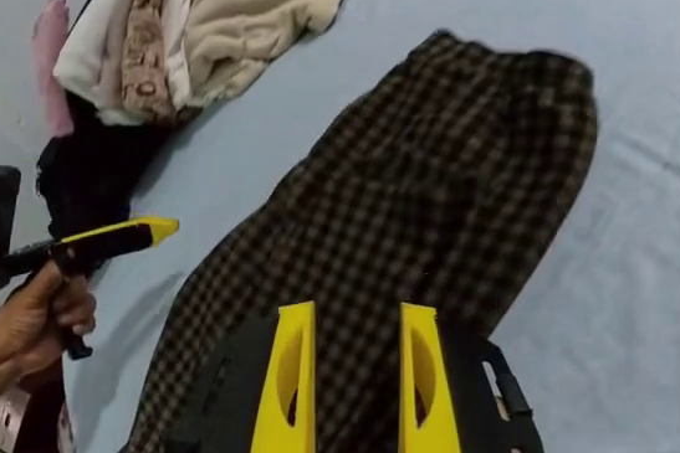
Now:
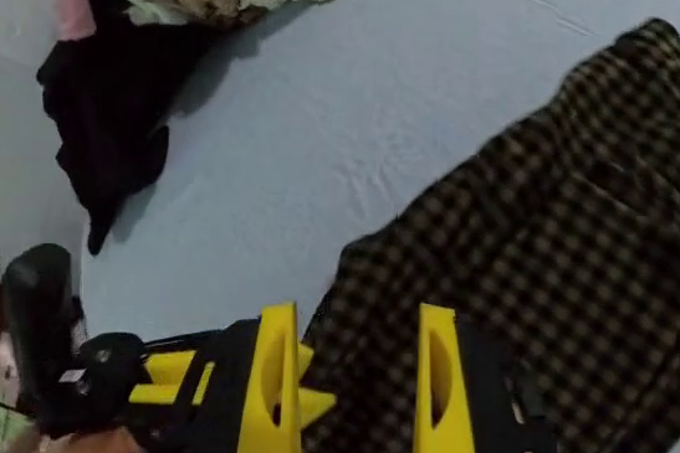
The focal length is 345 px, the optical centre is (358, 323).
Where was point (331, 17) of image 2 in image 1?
[236, 110]
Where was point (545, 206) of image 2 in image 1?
[318, 205]
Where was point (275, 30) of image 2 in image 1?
[204, 123]
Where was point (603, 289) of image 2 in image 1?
[363, 254]
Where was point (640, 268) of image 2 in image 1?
[392, 227]
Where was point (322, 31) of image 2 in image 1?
[229, 122]
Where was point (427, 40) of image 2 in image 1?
[287, 113]
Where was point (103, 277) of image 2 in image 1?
hidden
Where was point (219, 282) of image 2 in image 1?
[143, 313]
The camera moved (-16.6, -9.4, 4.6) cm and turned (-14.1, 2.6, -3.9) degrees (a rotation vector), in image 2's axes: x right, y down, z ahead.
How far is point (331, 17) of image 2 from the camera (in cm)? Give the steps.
Same point in image 1: (236, 110)
Lens distortion: too large to triangulate
Depth by eye ≈ 35.1 cm
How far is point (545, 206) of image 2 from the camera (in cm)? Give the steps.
Same point in image 1: (318, 205)
Lens distortion: too large to triangulate
Depth by eye ≈ 21.0 cm
